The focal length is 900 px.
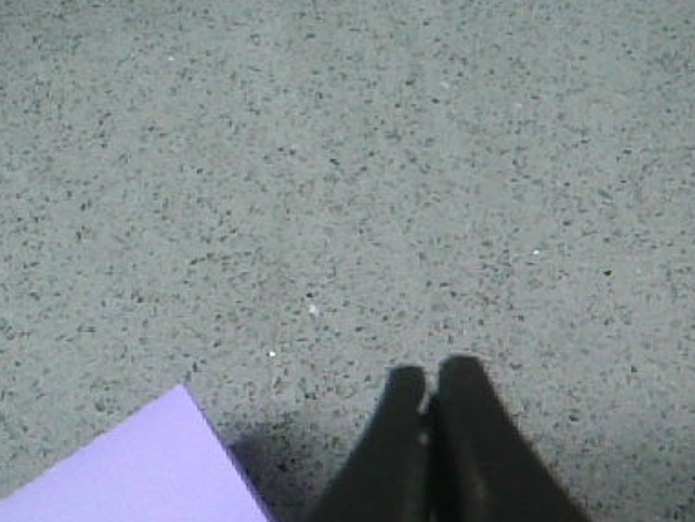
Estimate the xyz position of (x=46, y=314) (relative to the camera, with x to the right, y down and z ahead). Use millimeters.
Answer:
(-106, 18, 336)

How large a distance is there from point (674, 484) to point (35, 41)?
31.0cm

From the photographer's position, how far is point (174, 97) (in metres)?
0.376

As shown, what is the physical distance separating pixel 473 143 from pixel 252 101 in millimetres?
93

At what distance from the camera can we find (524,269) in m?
0.326

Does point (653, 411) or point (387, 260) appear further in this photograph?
point (387, 260)

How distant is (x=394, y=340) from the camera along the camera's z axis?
12.53 inches

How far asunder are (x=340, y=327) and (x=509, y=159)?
9.5 cm

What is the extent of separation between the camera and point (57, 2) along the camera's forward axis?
40.6cm

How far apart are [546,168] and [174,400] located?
0.559ft

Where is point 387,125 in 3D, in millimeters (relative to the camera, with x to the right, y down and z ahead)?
(16, -55, 360)

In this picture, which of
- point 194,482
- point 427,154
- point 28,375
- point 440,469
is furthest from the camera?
point 427,154

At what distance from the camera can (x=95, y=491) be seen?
0.243 m

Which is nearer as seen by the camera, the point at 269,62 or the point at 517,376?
the point at 517,376

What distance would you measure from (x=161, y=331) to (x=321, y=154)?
0.297ft

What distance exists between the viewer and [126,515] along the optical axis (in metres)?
0.240

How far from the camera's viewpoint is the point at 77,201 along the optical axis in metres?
0.357

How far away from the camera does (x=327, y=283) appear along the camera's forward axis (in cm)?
33.1

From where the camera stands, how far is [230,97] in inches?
14.70

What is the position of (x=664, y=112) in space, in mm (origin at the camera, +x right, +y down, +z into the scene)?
(128, -60, 351)

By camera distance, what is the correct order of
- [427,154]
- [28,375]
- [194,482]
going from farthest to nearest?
[427,154] > [28,375] > [194,482]

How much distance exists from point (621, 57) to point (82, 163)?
8.81 inches

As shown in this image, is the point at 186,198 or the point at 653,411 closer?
the point at 653,411
